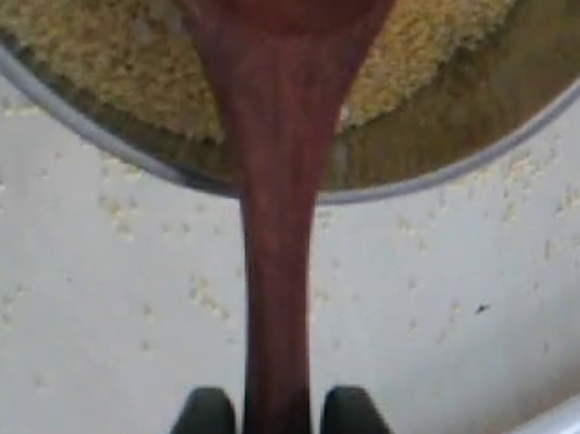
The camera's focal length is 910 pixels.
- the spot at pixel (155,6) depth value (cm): 14.1
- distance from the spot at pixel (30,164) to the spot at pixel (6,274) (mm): 24
